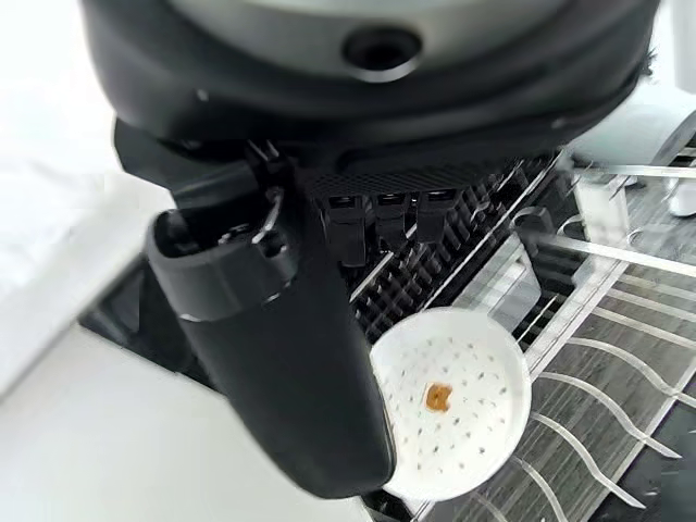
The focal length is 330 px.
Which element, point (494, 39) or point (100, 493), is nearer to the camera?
point (494, 39)

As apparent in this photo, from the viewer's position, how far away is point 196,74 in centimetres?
4.8

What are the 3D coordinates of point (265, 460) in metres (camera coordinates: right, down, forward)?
(-0.089, 0.207, 0.361)

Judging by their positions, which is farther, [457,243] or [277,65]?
[457,243]

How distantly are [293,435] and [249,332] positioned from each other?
0.091ft

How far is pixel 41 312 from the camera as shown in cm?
21.1

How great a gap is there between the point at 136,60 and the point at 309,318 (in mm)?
50

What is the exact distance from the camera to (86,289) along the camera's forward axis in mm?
224

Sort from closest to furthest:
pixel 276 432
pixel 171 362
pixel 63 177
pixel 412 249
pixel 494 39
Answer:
pixel 494 39, pixel 276 432, pixel 63 177, pixel 171 362, pixel 412 249

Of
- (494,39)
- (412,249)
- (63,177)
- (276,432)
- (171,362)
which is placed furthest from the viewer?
(412,249)

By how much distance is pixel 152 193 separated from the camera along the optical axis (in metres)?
0.220

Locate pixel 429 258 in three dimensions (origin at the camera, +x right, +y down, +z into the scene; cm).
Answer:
(9.9, -1.8, 38.9)

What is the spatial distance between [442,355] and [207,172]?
339 mm

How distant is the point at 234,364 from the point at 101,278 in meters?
0.220

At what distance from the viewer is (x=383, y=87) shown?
0.051 meters

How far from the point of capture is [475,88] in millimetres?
51

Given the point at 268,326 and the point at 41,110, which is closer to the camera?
the point at 268,326

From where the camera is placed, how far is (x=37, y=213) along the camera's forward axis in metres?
0.193

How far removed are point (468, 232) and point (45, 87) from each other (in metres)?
0.405

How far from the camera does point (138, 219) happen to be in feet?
0.724

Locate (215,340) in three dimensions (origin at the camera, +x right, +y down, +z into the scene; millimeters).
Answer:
(-25, 13, 62)

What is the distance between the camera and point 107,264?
22.4 centimetres
